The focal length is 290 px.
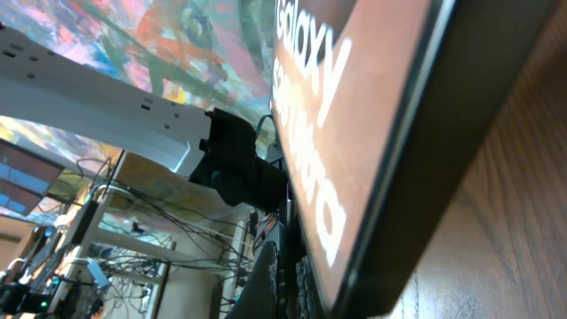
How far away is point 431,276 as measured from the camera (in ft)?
0.829

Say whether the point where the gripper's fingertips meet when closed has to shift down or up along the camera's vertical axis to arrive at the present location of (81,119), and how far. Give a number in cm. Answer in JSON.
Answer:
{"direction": "up", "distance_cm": 6.9}

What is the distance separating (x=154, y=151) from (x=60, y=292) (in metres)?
1.132

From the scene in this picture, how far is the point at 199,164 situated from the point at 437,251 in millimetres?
243

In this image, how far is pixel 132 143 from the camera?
27.5 centimetres

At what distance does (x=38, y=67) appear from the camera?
23.4 centimetres

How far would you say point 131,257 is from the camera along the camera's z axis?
2.089 metres

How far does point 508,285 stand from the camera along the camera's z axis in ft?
0.700

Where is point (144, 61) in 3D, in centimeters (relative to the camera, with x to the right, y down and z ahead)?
(-45.7, -32.4, 96.0)

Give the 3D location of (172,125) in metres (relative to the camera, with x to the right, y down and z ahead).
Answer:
(-0.108, -0.032, 0.285)

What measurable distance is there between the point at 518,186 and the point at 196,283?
194.3 centimetres

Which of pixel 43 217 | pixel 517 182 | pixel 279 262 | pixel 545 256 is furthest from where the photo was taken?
pixel 43 217

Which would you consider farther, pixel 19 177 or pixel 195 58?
pixel 19 177

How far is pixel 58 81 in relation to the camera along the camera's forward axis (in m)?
0.238

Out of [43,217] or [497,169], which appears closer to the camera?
[497,169]

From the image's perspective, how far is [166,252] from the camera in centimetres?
147.7

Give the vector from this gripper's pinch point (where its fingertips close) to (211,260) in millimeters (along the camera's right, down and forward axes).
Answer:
(-419, 585, 1634)

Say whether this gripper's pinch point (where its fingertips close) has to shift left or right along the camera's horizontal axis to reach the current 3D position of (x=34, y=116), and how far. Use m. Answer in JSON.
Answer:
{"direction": "left", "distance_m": 0.204}

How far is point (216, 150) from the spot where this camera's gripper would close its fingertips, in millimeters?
228

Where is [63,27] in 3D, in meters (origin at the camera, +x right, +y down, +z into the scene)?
(-0.669, -0.403, 0.874)

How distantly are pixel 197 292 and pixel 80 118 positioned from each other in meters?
1.817

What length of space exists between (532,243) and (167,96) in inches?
43.92

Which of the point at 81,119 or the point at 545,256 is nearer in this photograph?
the point at 545,256

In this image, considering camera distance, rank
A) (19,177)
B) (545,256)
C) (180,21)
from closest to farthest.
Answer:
(545,256)
(180,21)
(19,177)

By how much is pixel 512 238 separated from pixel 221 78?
928 millimetres

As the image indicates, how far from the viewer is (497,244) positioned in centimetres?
22.9

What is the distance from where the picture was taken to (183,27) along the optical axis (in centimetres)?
83.7
